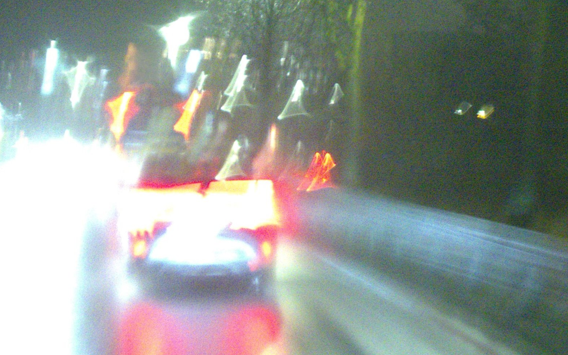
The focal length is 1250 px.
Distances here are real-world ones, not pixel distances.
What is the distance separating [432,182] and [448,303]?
31057 mm

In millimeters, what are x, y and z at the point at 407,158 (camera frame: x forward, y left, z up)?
(45196, -4476, 679)

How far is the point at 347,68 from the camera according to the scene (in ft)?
87.1

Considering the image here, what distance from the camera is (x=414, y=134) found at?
44.8 m

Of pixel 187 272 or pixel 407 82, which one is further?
pixel 407 82

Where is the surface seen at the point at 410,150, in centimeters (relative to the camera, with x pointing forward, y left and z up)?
(4471, -452, 97)

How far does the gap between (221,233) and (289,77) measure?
25.5m

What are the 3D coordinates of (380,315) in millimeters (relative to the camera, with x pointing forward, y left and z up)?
(11728, -901, -1284)

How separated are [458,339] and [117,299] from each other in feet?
12.7

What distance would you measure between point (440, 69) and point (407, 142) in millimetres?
3651

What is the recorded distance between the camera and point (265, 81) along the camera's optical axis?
38.2 m

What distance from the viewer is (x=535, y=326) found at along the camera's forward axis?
10752 mm

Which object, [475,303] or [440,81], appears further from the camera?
[440,81]

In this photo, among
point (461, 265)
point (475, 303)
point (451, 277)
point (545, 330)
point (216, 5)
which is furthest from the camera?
point (216, 5)

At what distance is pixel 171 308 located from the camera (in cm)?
1308

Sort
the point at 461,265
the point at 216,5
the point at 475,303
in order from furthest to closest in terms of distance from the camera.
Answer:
the point at 216,5, the point at 461,265, the point at 475,303

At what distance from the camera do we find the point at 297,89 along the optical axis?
38.5 metres

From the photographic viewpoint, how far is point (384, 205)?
40733 millimetres

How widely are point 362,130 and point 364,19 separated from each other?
2319 mm

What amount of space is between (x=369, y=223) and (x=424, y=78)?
1844 cm

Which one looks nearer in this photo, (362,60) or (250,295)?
(250,295)

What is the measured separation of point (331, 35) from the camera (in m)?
26.7

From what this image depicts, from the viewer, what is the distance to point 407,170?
1785 inches
